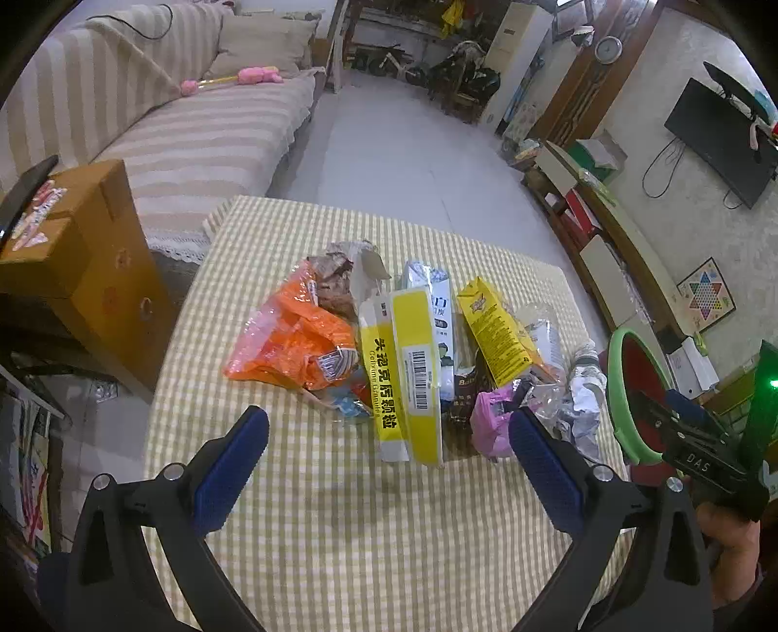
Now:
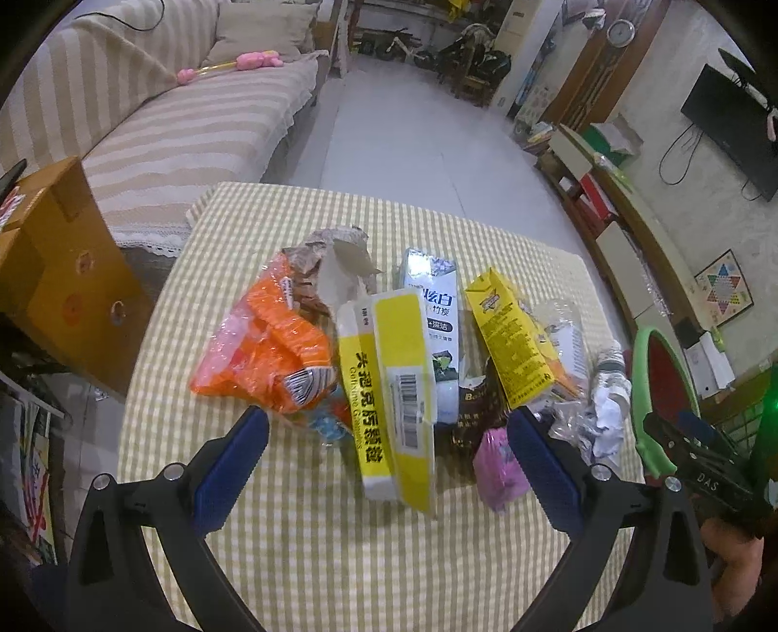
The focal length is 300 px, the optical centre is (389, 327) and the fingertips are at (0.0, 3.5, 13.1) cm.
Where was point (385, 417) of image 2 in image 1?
[399, 390]
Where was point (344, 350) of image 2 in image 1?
[365, 337]
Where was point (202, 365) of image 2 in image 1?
[234, 354]
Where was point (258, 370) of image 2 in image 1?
[292, 355]
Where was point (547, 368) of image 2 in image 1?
[526, 353]
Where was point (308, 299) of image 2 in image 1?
[325, 300]
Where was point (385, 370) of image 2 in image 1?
[400, 350]
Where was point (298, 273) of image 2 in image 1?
[318, 278]
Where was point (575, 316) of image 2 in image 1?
[553, 317]
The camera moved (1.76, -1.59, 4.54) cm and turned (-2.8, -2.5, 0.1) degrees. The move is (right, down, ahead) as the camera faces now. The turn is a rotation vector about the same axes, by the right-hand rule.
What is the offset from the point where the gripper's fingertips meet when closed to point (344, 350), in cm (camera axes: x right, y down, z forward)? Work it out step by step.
Same point in image 1: (365, 337)
Lens distortion: small
With the camera's turn undone = (365, 337) rotated by (2.8, 2.5, -0.1) degrees = (378, 322)
Shift in x = 378 - 344 = 34 px
Pixels from centre = 378 - 389 = -11 px
Depth = (focal length * move right - pixels from centre * move ahead) / shift = (300 * 1.76 - (-11) * 4.54) / 34 = (528 - (-49.94)) / 34 = 577.94 / 34 = 17.0 cm
Right of the camera = (x - centre x) * depth / focal length = (344 - 389) * 17.0 / 300 = -2.5 cm
Down from the camera = (y - centre y) * depth / focal length = (350 - 327) * 17.0 / 300 = 1.3 cm
From the fingertips = (right, down, depth) - fingertips = (-2.5, 1.3, 17.0) - (0.0, 3.5, 13.1) = (-2.5, -2.2, 3.9) cm
Between the fingers? no
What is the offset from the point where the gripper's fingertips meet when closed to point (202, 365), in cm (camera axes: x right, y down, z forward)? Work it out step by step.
Same point in image 1: (234, 354)
Lens distortion: too large to triangulate
Depth by eye: about 18.8 cm
Right of the camera: about -13.8 cm
Down from the camera: about 2.8 cm
From the fingertips = (right, down, depth) - fingertips = (-13.8, 2.8, 18.8) - (0.0, 3.5, 13.1) = (-13.8, -0.7, 5.7) cm
Between the fingers? no
